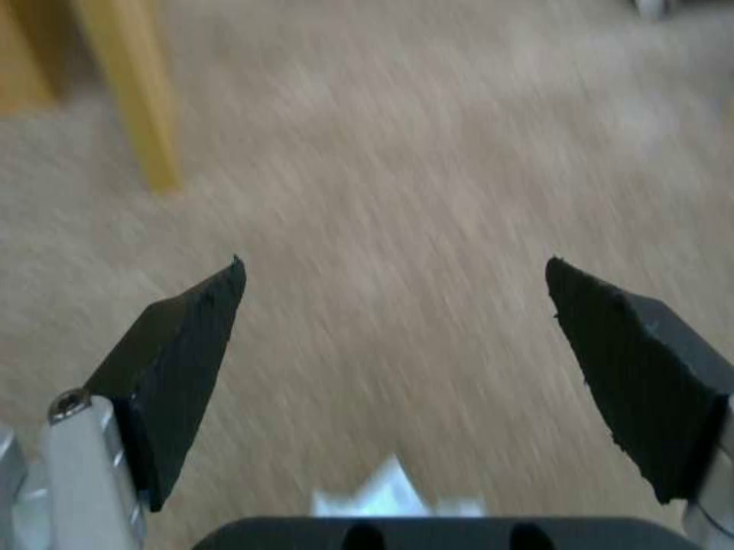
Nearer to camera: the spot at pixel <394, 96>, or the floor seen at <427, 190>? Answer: When the spot at pixel <394, 96> and the floor seen at <427, 190> are compared by distance to the camera, the closer is the floor seen at <427, 190>.
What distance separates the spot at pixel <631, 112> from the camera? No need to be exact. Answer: The camera depth at the spot at pixel <631, 112> is 41 cm.
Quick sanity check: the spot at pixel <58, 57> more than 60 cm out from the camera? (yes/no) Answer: no
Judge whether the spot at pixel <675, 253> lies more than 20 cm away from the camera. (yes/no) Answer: yes
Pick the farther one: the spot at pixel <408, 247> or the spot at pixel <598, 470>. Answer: Between the spot at pixel <408, 247> and the spot at pixel <598, 470>, the more distant from the lens is the spot at pixel <408, 247>.
